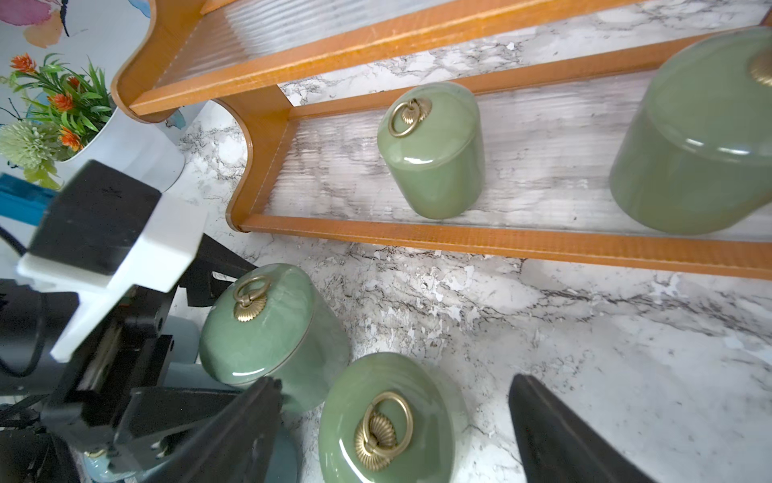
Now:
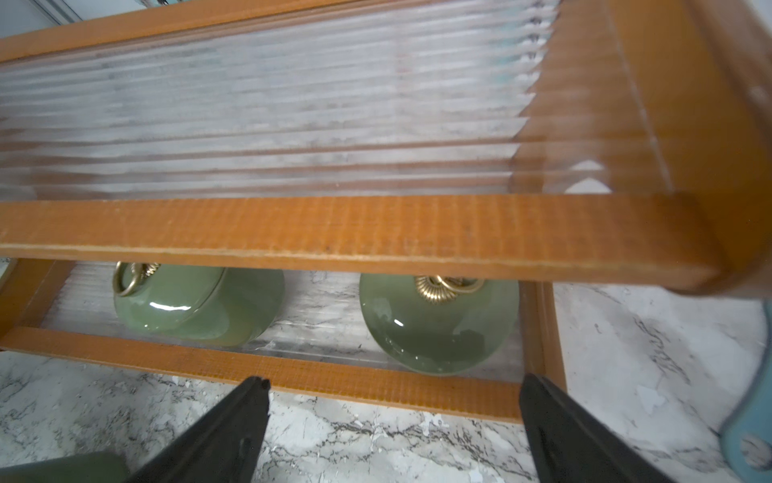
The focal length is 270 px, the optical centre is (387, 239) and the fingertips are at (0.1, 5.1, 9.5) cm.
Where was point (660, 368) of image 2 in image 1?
out of view
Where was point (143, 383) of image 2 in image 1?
[349, 258]
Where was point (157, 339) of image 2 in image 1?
[366, 218]
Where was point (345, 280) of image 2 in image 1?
[536, 175]
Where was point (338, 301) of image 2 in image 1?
[531, 192]
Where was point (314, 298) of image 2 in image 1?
[503, 191]
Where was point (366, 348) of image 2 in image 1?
[570, 226]
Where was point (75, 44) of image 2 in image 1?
out of view
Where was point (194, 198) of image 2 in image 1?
out of view
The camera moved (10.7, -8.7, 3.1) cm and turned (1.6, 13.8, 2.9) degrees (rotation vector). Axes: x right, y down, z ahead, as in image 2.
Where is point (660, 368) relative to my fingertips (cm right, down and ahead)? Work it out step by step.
Same point in image 1: out of view, so can't triangulate
Estimated depth ~ 17.6 cm
Right of the camera ~ 17.8 cm
Down from the camera ~ 7.8 cm
Offset = (right, down, depth) - fingertips = (17.8, 7.8, 17.6) - (0.1, 5.1, 9.5) = (17.7, 2.7, 8.1) cm
Would closing now pinch that exact spot? no
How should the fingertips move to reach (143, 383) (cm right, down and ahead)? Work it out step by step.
Same point in image 1: (349, 258)
Lens distortion: small
With the camera's turn undone = (349, 258) rotated by (-1.6, -13.8, -2.9) degrees = (280, 271)
Disparity in x = 280 - 143 = 137 px
Pixels from centre = 280 - 387 = -107 px
Depth = (focal length * move right - pixels from centre * move ahead) / disparity = (270 * 10.7 - (-107) * 3.1) / 137 = (2889 - (-331.7)) / 137 = 3220.7 / 137 = 23.5 cm
Right of the camera ~ -21.4 cm
Down from the camera ~ 11.7 cm
Offset = (right, down, depth) - fingertips = (-21.4, 11.7, 23.5) - (0.1, 5.1, 9.5) = (-21.5, 6.6, 14.0) cm
Would closing now pinch that exact spot? no
